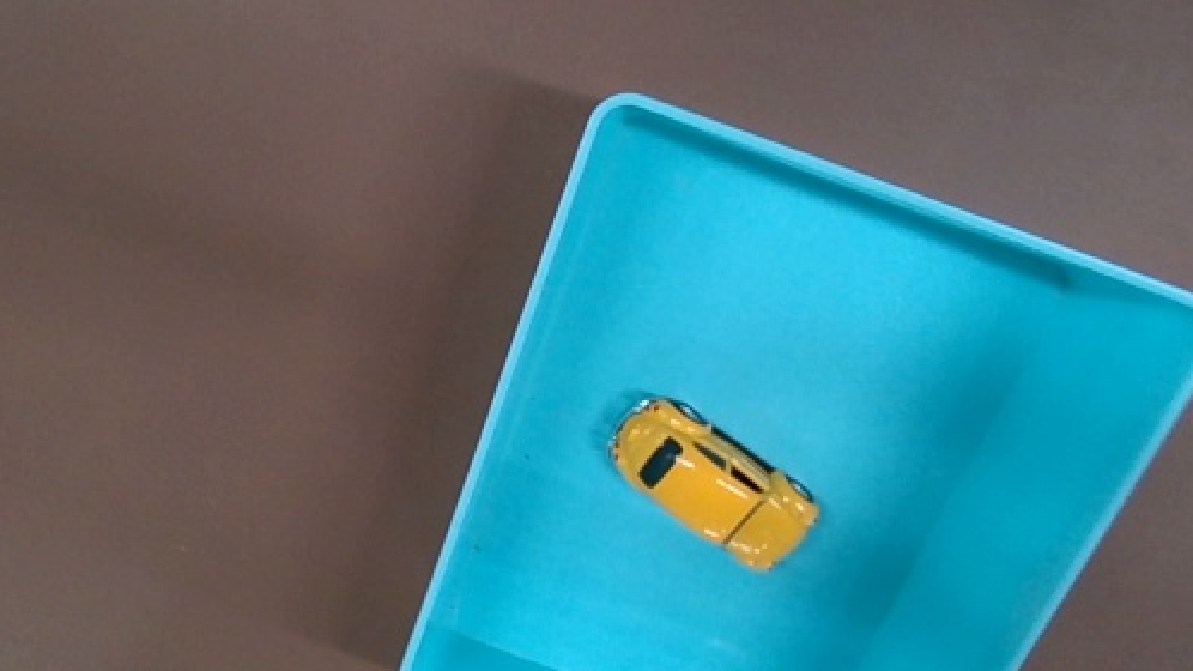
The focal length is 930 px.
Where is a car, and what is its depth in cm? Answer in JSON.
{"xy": [691, 468], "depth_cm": 44.1}
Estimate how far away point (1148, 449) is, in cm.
33.6
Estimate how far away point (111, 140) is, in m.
0.456
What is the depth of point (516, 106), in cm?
43.2
